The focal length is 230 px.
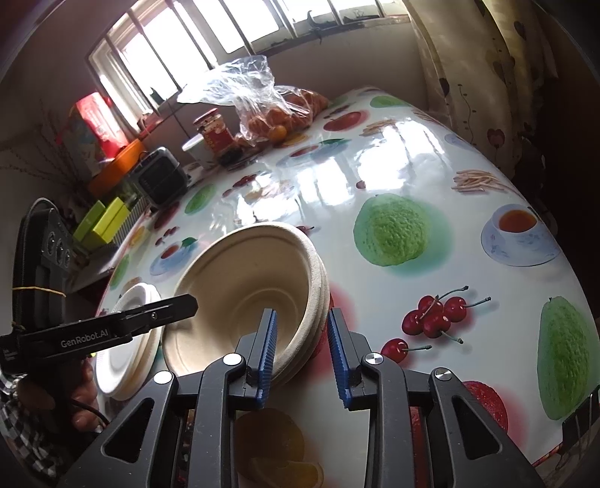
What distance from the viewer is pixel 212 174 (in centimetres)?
49.9

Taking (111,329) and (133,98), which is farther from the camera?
(133,98)

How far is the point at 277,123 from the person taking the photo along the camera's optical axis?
0.427 m

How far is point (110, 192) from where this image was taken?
2.061ft

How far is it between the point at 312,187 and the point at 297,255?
16.2 cm

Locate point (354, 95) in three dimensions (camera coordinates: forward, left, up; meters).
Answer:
(0.474, -0.141, 0.408)

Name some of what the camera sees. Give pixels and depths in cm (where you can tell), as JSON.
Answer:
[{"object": "plates", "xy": [121, 363]}, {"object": "bowls", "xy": [248, 300], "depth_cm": 19.0}]

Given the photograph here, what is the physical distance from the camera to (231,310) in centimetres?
18.8

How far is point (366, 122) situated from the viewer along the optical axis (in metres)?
0.353

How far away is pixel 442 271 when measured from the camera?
151mm

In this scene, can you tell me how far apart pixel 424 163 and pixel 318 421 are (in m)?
0.276

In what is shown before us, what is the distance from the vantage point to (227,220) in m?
0.324

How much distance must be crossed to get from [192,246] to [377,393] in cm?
32.8

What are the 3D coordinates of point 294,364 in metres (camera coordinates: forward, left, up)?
(0.106, 0.002, -0.054)

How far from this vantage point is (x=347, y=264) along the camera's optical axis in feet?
0.643

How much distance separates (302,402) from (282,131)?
46.8 centimetres

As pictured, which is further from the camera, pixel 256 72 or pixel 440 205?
pixel 256 72

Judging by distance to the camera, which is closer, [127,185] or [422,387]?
[422,387]
